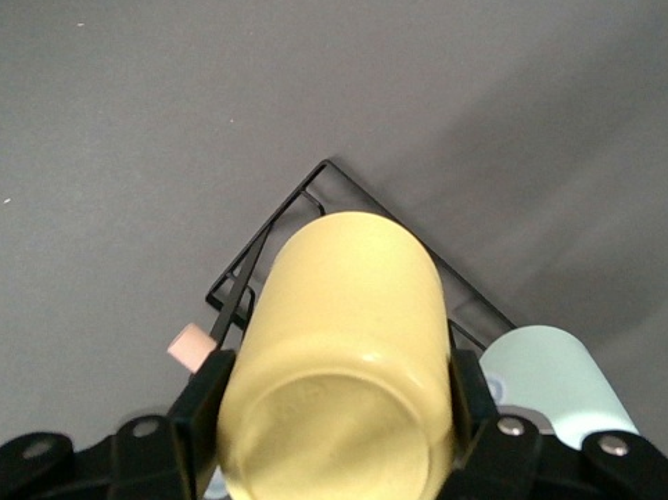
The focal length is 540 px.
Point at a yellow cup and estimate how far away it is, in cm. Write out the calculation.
Location: (337, 413)
Opposite edges: (234, 367), (446, 367)
Apparent span = 446 − 234 = 212 px
True span ≈ 5.5 cm
Depth = focal length × true span ÷ apparent span = 540 × 5.5 ÷ 212 = 14.0 cm
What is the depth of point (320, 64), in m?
0.351
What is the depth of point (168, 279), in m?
0.377
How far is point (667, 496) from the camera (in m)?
0.090
